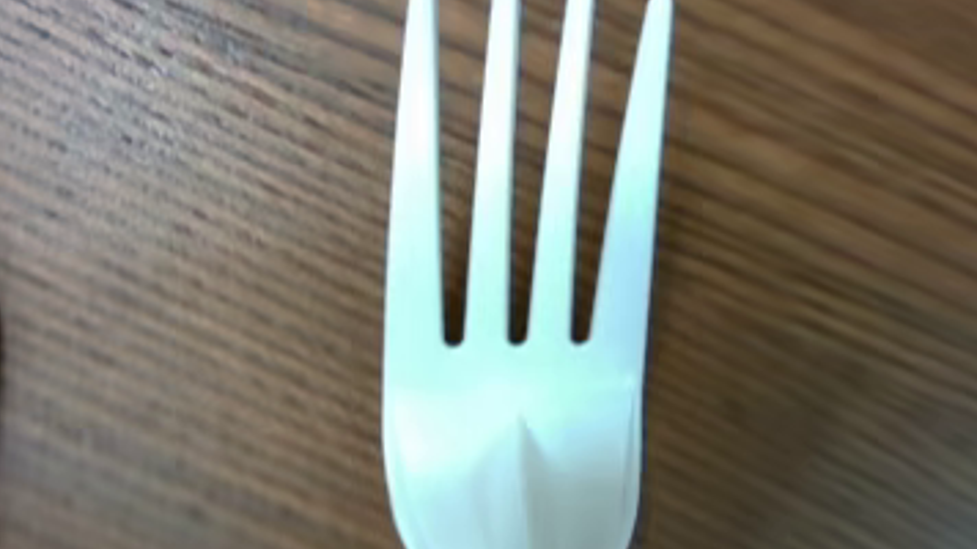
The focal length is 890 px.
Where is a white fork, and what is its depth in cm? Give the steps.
Pixel: (511, 418)
Edge pixels: (386, 386), (640, 404)
Size in pixels = √((640 - 386)² + (404 - 386)²) = 255 px
Physical size ≈ 2.8 cm
Distance = focal length × physical size / size in pixels = 890 × 2.8 / 255 = 9.8 cm
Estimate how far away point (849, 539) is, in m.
0.11
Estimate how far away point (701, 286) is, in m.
0.10
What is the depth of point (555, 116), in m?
0.09
